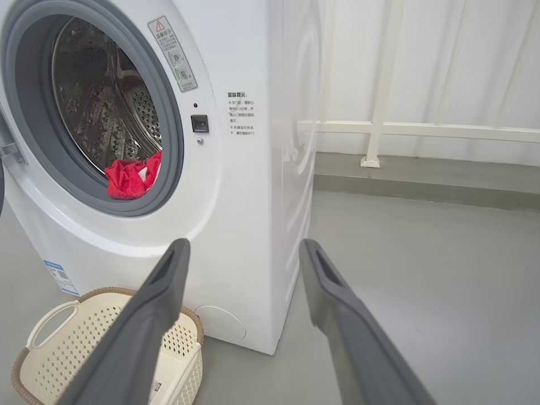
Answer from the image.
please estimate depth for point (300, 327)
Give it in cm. 64.1cm
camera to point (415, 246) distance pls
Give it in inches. 36.0in
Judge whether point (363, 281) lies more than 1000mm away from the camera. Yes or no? no
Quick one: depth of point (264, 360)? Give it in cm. 56.5cm
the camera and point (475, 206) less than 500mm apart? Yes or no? no
